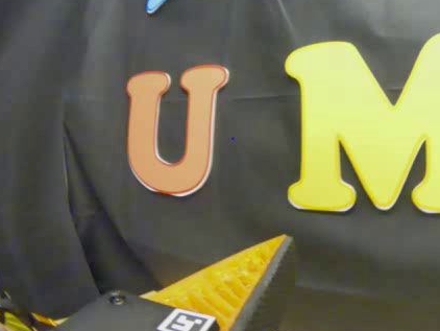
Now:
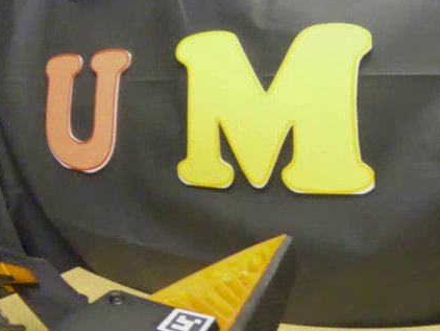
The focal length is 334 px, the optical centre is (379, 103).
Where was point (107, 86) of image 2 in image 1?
[202, 104]
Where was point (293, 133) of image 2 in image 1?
[426, 148]
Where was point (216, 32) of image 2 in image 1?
[332, 43]
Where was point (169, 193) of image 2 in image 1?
[277, 218]
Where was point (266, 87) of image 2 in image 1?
[393, 100]
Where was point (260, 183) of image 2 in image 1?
[386, 204]
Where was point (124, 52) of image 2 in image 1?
[220, 69]
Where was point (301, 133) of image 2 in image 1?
[435, 147]
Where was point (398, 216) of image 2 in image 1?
out of view
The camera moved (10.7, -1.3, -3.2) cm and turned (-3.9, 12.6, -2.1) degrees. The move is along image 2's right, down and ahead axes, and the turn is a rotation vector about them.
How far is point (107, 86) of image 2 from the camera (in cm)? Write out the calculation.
Match in image 1: (202, 104)
Lens distortion: too large to triangulate
Depth ≈ 56.8 cm
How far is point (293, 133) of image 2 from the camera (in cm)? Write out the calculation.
Match in image 1: (426, 148)
Lens distortion: too large to triangulate
Depth ≈ 57.6 cm
